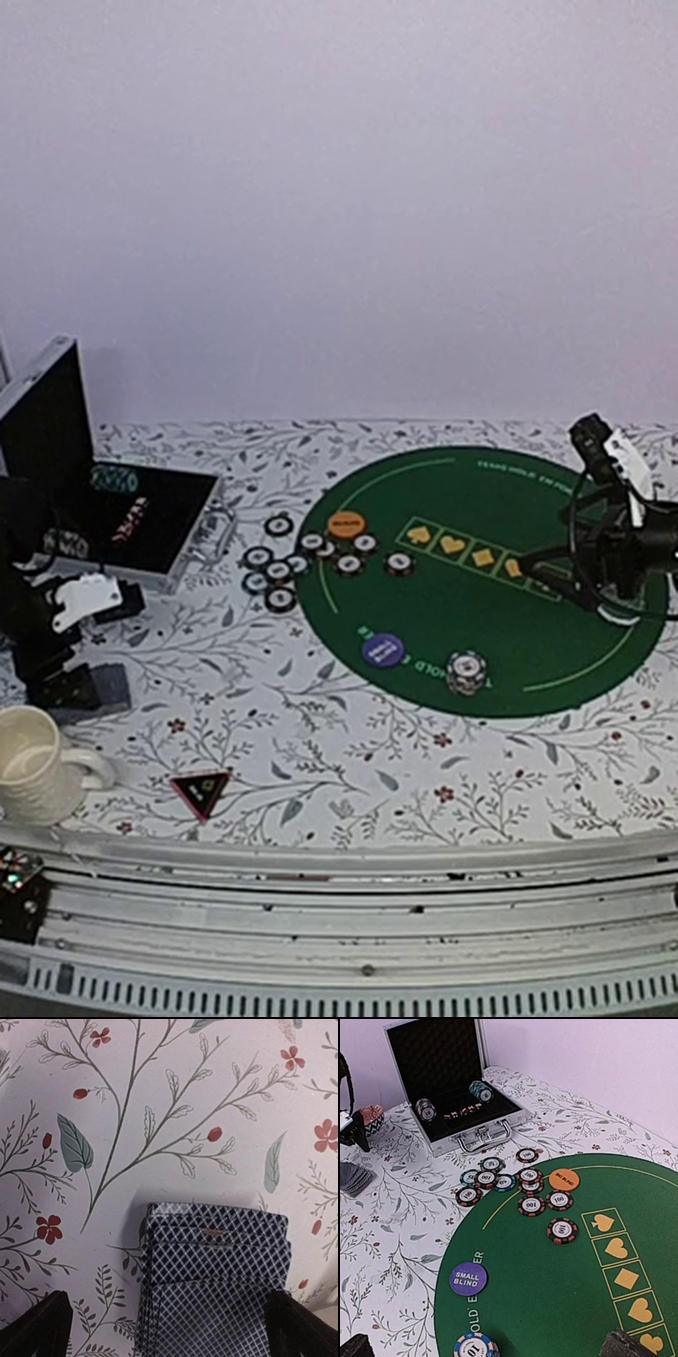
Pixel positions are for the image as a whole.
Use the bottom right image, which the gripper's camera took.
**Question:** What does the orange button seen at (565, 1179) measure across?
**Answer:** 4.8 cm

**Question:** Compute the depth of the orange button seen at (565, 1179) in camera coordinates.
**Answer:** 41.9 cm

